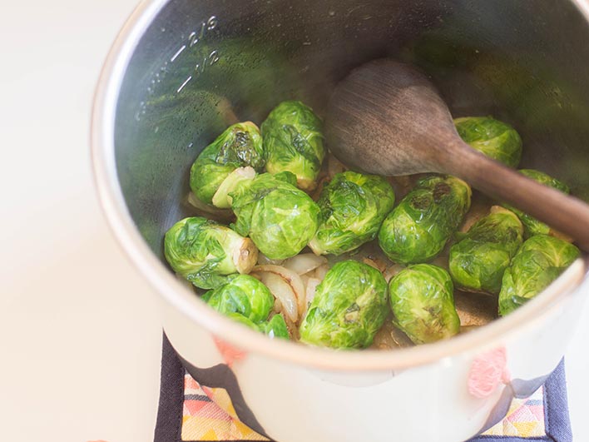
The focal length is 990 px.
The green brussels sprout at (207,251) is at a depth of 39.9 centimeters.
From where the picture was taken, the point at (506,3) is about 39.6 centimeters away.
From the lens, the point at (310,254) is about 43.2 centimeters away.
